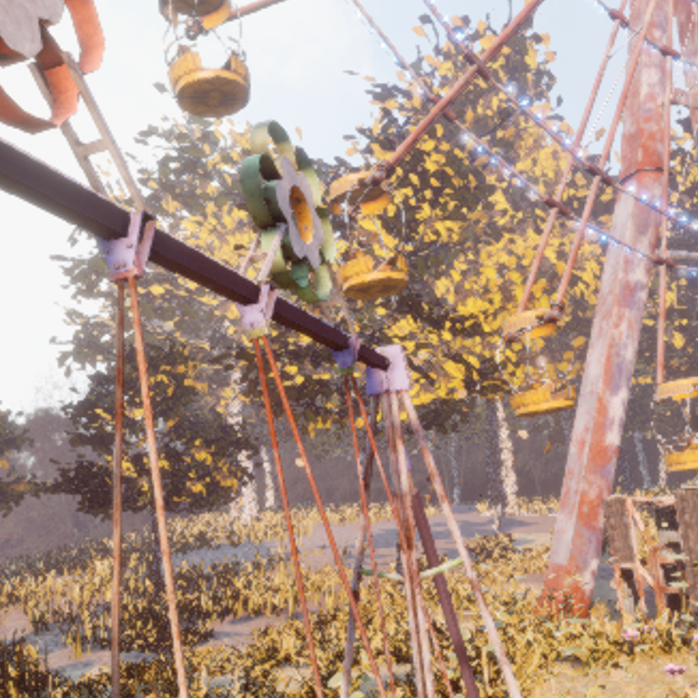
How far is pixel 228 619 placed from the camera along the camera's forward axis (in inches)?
1076

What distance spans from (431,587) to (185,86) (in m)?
18.9

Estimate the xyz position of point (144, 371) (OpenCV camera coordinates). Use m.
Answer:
(-0.81, 0.12, 2.95)

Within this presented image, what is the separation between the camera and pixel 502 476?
192ft

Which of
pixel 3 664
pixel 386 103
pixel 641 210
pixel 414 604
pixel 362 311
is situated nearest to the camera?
pixel 414 604

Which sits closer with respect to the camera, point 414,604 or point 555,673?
point 414,604

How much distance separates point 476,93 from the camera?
177 ft

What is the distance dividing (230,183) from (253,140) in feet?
203

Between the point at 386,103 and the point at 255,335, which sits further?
the point at 386,103

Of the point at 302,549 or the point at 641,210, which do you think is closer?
the point at 641,210

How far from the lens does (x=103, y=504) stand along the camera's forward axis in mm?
28184

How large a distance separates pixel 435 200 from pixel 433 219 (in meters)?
0.88

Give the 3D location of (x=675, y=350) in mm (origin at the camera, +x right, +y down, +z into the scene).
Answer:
(24607, 169, 49000)

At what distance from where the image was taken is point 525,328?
18.9 metres

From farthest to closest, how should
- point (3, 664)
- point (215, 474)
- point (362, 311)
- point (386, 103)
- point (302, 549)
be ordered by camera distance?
point (386, 103) → point (302, 549) → point (362, 311) → point (215, 474) → point (3, 664)

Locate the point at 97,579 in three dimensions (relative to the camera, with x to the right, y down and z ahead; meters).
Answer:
(-12.29, 11.67, 34.78)

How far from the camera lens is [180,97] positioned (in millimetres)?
16698

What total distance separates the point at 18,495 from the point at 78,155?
129 feet

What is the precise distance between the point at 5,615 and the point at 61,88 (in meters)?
35.6

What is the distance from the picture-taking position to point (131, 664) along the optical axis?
20972mm

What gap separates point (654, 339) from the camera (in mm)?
52479

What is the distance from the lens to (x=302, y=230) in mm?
5138

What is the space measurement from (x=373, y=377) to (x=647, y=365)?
51.5 meters
